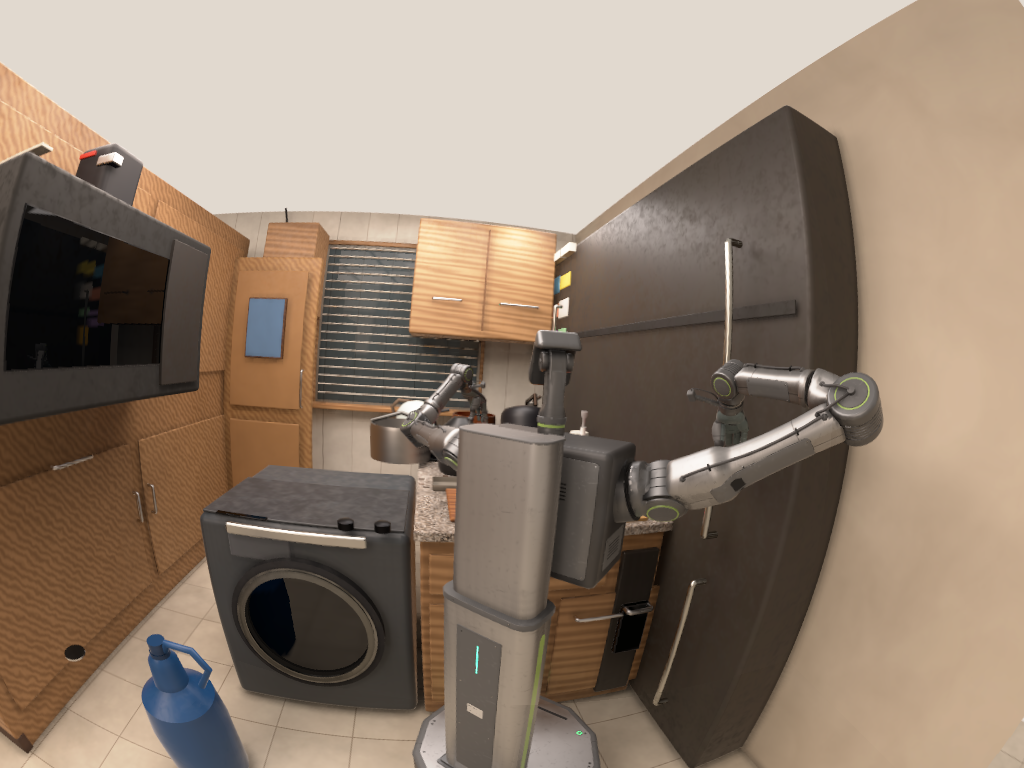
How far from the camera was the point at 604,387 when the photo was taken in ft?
6.96

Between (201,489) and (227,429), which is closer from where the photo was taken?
(201,489)

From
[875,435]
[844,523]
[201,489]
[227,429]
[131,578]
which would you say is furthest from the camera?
[227,429]

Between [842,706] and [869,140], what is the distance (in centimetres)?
172.2

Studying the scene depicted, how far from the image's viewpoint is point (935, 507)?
1.931 ft

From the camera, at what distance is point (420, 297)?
277.5cm

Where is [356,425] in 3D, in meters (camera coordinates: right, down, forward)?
(-1.263, 0.337, 3.146)

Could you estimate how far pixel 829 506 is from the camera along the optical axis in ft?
2.98

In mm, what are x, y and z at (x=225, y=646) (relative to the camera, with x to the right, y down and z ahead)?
(-1387, 1271, 1343)

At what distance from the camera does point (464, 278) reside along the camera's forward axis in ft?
9.28

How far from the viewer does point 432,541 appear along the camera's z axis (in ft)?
3.99

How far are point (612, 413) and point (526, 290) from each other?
1300mm

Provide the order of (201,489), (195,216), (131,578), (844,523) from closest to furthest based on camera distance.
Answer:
(844,523)
(131,578)
(195,216)
(201,489)

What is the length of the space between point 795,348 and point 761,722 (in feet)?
4.47

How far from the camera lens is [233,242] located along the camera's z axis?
2.37 metres

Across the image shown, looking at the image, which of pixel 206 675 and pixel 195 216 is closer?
pixel 206 675

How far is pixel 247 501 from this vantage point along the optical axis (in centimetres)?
123.7

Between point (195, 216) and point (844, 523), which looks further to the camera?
point (195, 216)

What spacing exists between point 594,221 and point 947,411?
2790 mm

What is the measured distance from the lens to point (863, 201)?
819mm

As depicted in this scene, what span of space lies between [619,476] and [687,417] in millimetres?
734

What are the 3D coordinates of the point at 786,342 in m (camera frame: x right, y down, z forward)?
(0.744, -0.112, 0.931)

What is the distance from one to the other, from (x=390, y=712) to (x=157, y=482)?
1.69 meters
